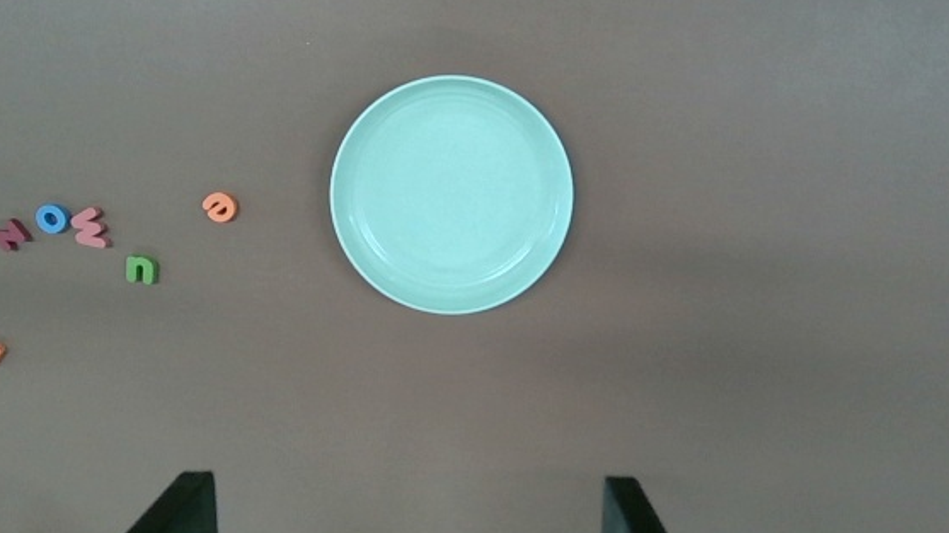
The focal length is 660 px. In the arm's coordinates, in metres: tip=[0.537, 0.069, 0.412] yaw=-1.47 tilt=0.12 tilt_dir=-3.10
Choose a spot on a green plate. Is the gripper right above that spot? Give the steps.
Green plate: at (452, 194)
Where the gripper would land: (444, 208)
Offset right in the picture ≈ 0.007 m
Offset up in the picture ≈ 0.011 m
Picture right, in the arm's axes = (cos(yaw), sin(yaw)) = (cos(-1.47), sin(-1.47)) = (0.101, -0.995)
Picture up, in the arm's axes = (-sin(yaw), cos(yaw)) = (0.995, 0.101)
Move = offset right * picture right + offset up * picture up = 0.007 * (0.101, -0.995) + 0.011 * (0.995, 0.101) = (0.012, -0.006) m
New position = tip + move = (0.537, 0.069) + (0.012, -0.006) = (0.549, 0.063) m
Distance to move = sqrt(0.012^2 + (-0.006)^2) = 0.013 m
Lined up (within 0.02 m)? 0.013 < 0.02, so yes
